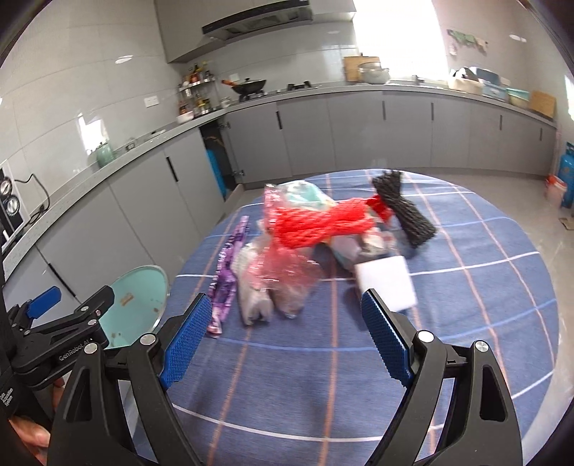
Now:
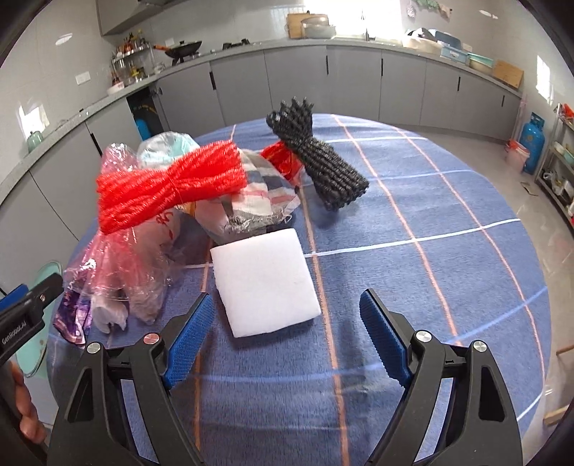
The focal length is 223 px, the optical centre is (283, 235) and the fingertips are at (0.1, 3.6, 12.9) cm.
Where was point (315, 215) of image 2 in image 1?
[401, 250]
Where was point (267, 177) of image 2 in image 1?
[378, 223]
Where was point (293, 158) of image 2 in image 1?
[388, 210]
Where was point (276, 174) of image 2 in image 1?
[381, 221]
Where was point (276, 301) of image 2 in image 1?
[394, 296]
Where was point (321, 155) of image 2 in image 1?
[409, 210]
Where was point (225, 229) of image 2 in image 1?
[358, 255]
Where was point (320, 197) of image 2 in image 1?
[408, 238]
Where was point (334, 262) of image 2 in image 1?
[416, 279]
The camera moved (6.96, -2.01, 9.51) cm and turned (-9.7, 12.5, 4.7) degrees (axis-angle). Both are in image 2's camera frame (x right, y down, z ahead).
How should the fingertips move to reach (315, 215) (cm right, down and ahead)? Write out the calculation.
Match in image 1: (401, 250)
Lens distortion: too large to triangulate
Depth by eye ≈ 20.1 cm
Right of the camera = (x − centre x) × depth ÷ focal length = (315 − 283) × 20.1 ÷ 223 = 2.9 cm
Down from the camera = (y − centre y) × depth ÷ focal length = (215 − 235) × 20.1 ÷ 223 = -1.8 cm
From the fingertips = (right, down, depth) − fingertips = (2.9, -1.8, 20.1) − (0.1, 3.6, 12.9) = (2.8, -5.4, 7.2) cm
Between the fingers? no
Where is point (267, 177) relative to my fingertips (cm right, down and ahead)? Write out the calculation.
Match in image 1: (378, 223)
Lens distortion: too large to triangulate
Depth by eye ≈ 18.0 cm
Right of the camera = (x − centre x) × depth ÷ focal length = (267 − 283) × 18.0 ÷ 223 = -1.3 cm
Down from the camera = (y − centre y) × depth ÷ focal length = (177 − 235) × 18.0 ÷ 223 = -4.7 cm
From the fingertips = (right, down, depth) − fingertips = (-1.3, -4.7, 18.0) − (0.1, 3.6, 12.9) = (-1.4, -8.3, 5.1) cm
Between the fingers? no
